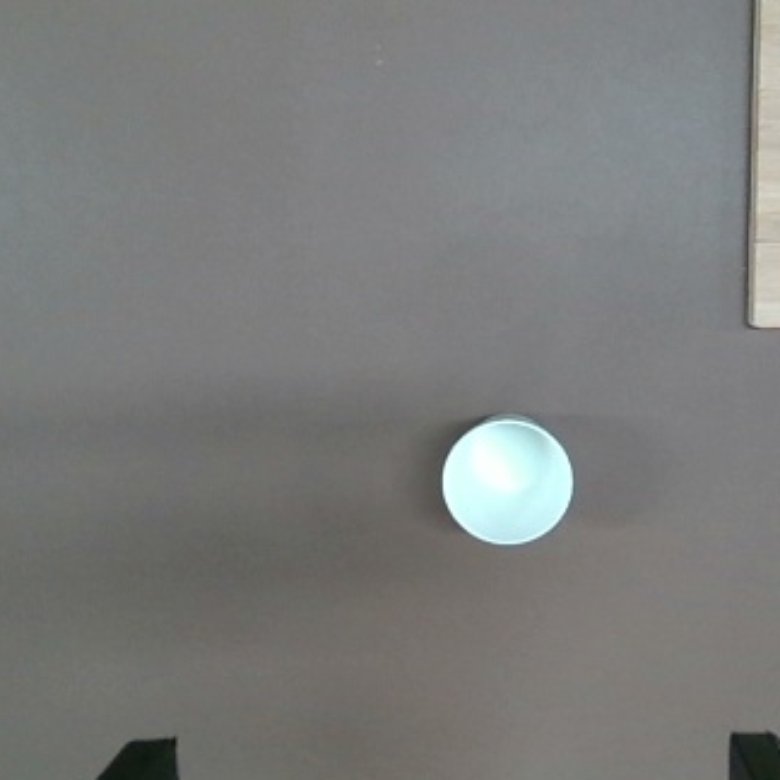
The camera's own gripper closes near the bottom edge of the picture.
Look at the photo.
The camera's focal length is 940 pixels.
Distance from the fingertips to the cup at pixel <506, 477>: 44.1 cm.
